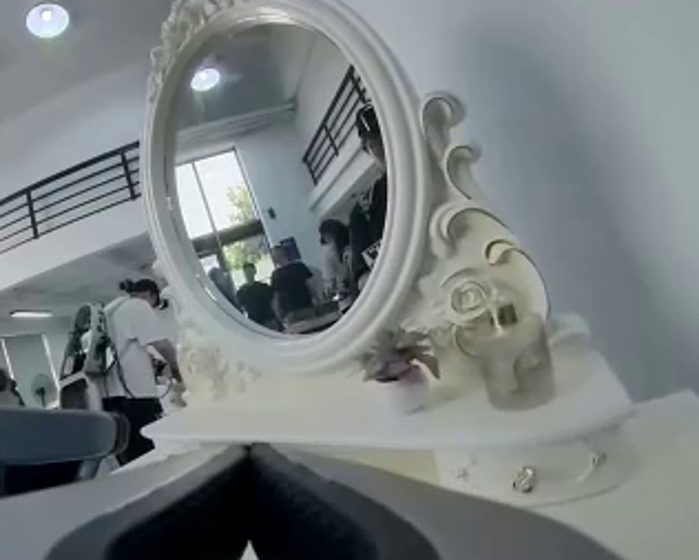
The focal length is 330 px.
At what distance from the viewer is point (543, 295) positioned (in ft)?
1.17

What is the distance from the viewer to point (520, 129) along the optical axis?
57.9 centimetres

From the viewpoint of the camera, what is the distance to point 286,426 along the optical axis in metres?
0.43

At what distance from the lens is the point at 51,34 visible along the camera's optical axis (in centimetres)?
231.5

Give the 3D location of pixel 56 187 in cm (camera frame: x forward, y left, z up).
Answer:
(309.1, 362.8, 125.3)

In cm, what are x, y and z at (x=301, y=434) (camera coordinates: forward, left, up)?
(39.5, 5.3, -19.5)

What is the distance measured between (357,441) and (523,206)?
52.5 cm

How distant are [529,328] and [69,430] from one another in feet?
1.14

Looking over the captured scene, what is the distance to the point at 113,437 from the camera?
13.8cm

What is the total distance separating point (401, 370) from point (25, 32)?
555.5cm

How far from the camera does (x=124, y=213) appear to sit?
10.881 feet

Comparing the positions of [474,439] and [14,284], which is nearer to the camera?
[474,439]

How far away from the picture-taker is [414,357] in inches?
14.31

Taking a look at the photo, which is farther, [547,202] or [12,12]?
[12,12]

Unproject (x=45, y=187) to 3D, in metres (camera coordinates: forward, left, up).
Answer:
(3.043, 3.800, 1.268)

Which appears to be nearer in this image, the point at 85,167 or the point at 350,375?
the point at 350,375

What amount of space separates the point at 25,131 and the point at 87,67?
1270 millimetres

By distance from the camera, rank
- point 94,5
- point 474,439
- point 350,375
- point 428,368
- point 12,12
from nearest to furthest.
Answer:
1. point 474,439
2. point 428,368
3. point 350,375
4. point 12,12
5. point 94,5

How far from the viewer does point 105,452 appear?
13.2 cm

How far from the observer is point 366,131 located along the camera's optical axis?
45.2 cm

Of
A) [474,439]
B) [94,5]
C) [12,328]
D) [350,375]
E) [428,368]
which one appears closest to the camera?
[474,439]

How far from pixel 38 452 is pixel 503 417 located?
1.161ft

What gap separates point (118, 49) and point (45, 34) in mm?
1153
